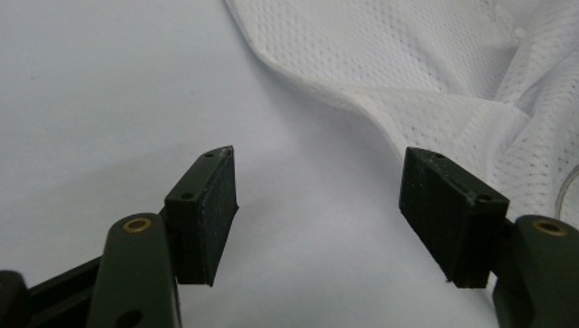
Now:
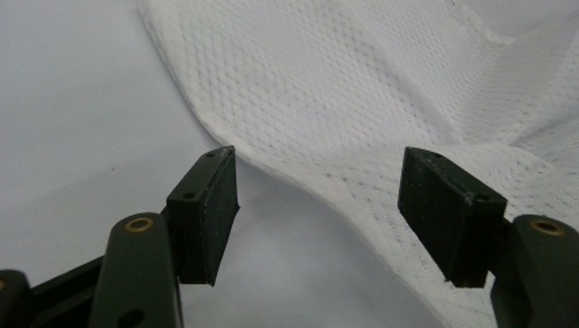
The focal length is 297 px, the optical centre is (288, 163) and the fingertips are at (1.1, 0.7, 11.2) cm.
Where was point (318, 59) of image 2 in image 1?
[358, 30]
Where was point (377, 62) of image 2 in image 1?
[410, 38]
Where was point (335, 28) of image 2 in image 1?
[374, 6]
